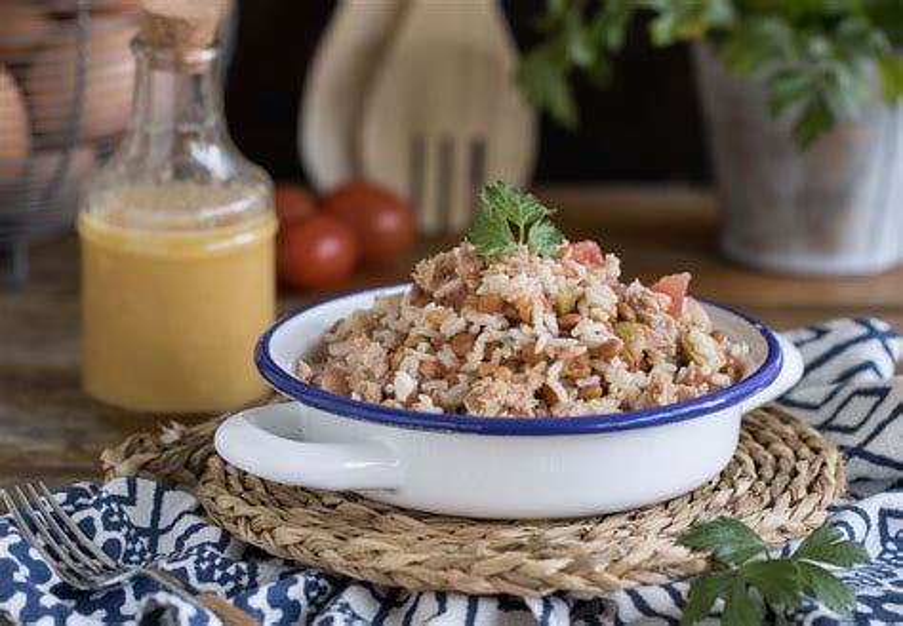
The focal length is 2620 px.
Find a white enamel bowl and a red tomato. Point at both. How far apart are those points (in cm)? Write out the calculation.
White enamel bowl: at (496, 446), depth ≈ 91.6 cm
Red tomato: at (374, 219), depth ≈ 139.7 cm
Difference in the image plane ≈ 11.2 cm
Depth difference = 139.7 - 91.6 = 48.1 cm
Straight-line distance = sqrt(difference in the image plane^2 + depth difference^2) = sqrt(11.2^2 + 48.1^2) = 49.4 cm
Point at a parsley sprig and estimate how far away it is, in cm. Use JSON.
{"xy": [766, 573], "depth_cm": 89.7}
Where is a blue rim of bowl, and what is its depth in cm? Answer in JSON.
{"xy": [515, 425], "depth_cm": 90.5}
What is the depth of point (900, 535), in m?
0.981
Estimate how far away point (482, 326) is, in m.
0.946
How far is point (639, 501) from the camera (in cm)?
94.1
